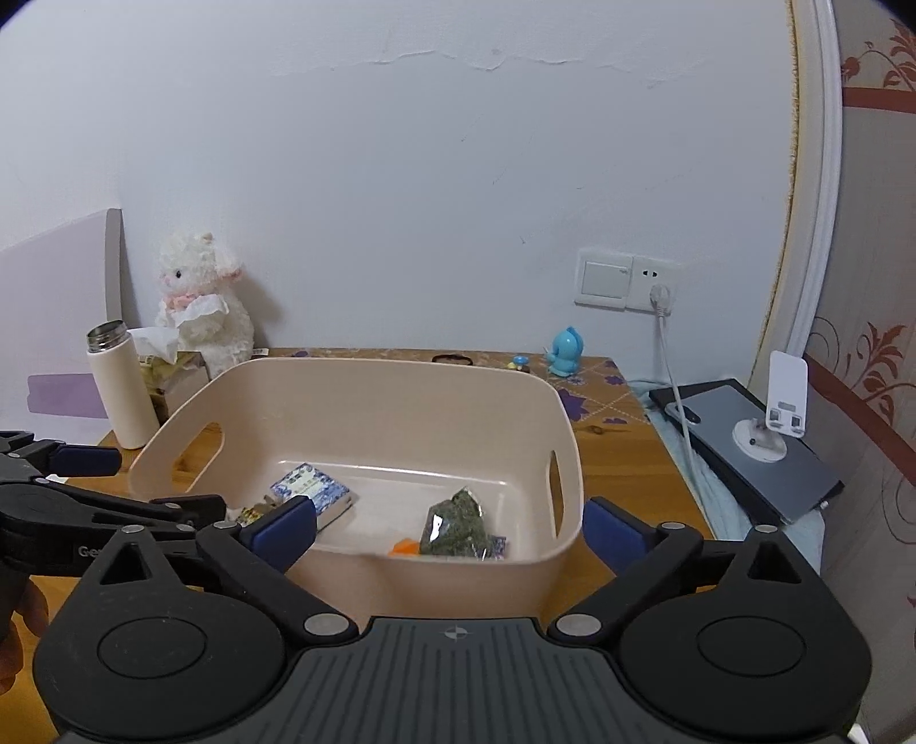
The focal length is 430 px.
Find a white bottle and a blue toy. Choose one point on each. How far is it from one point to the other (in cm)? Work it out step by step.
White bottle: pixel (119, 390), depth ≈ 39.4 cm
Blue toy: pixel (567, 352), depth ≈ 59.4 cm
Gap across the image ≈ 55.9 cm
Depth gap = 59.4 - 39.4 = 20.0 cm
Distance = √(gap across the image² + depth gap²) = √(55.9² + 20.0²) = 59.4 cm
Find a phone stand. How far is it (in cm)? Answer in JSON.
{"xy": [762, 441], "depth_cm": 52.4}
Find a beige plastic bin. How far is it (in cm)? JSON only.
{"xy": [367, 395], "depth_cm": 38.9}
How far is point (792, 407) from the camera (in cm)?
45.1
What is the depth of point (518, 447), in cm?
38.4
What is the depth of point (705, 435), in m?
0.55
